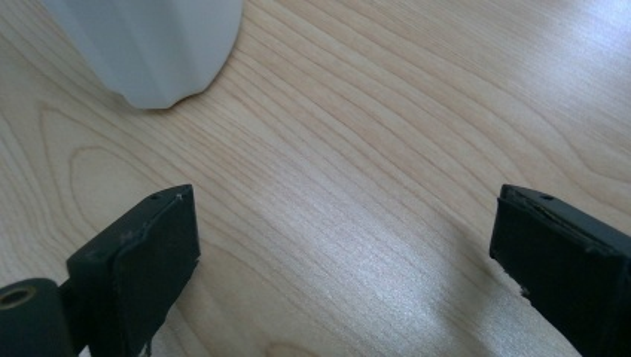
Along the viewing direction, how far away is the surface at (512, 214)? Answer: 77 mm.
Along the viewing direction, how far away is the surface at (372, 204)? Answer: 112 mm.
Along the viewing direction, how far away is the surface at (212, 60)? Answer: 126 mm.
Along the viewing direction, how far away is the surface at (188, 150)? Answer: 121 mm.
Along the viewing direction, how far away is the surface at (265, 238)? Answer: 106 mm.
